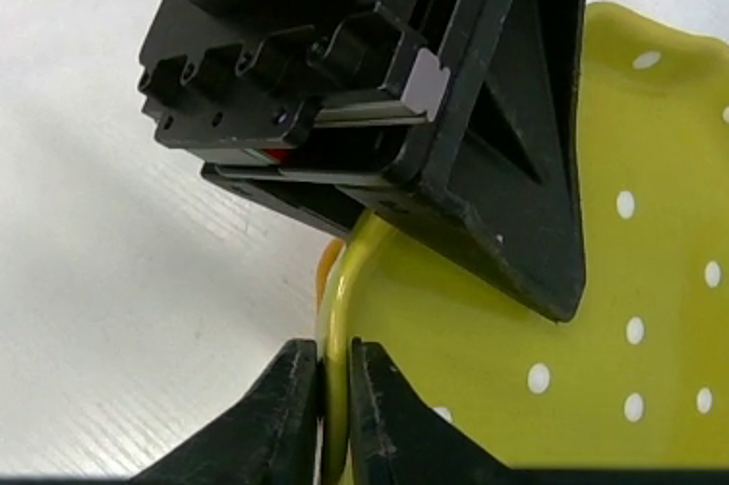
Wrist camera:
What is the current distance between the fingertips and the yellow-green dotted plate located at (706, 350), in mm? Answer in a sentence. The Euclidean distance from the gripper fingertips to the yellow-green dotted plate located at (706, 350) is 116 mm.
